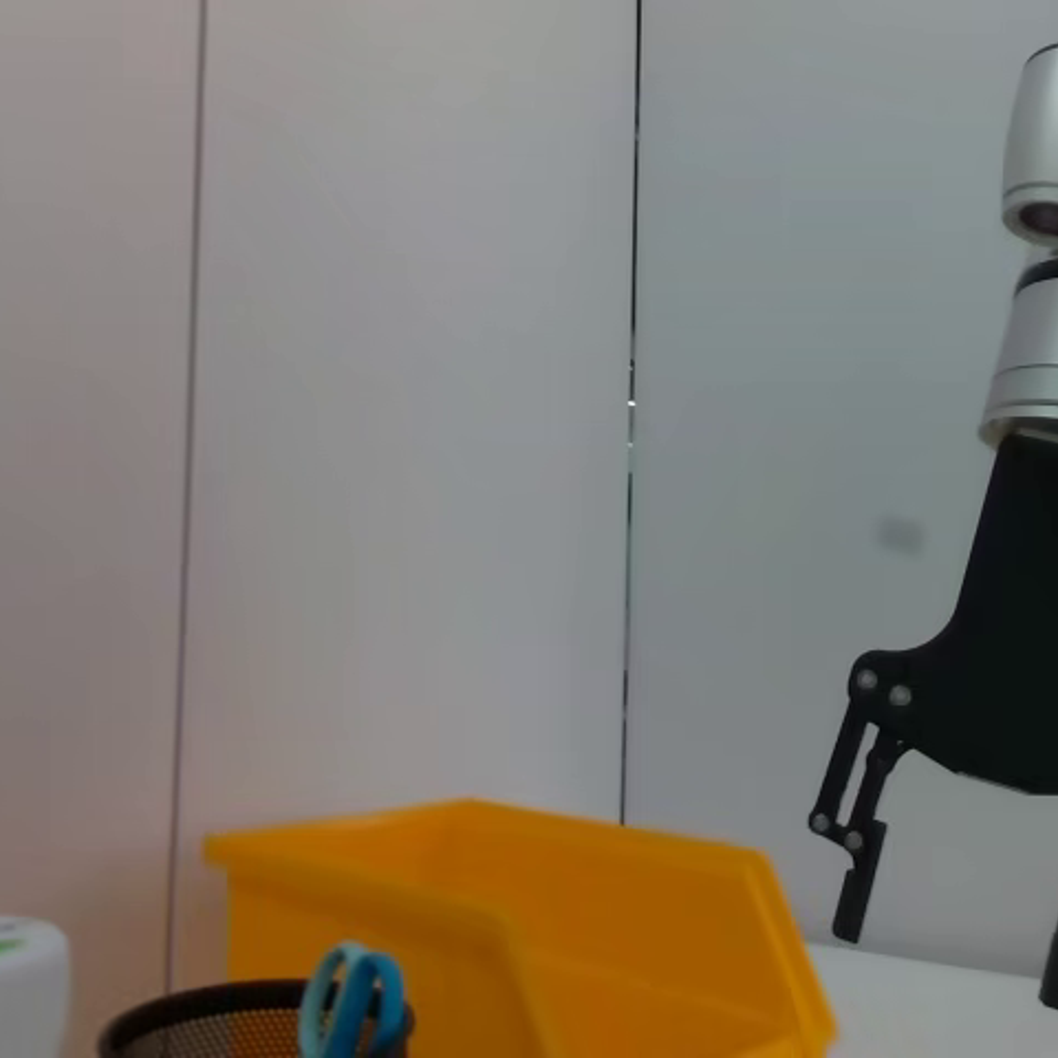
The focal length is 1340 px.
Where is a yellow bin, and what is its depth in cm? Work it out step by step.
Position in the image: (545, 935)
Endpoints: (230, 929), (794, 929)
Size in the image = 794 - 230 = 564 px
True size: about 22.3 cm
Distance from the camera = focal length * true size / size in the image = 1340 * 22.3 / 564 = 53.0 cm
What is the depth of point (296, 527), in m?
0.66
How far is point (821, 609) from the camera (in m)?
0.88
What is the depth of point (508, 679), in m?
0.82
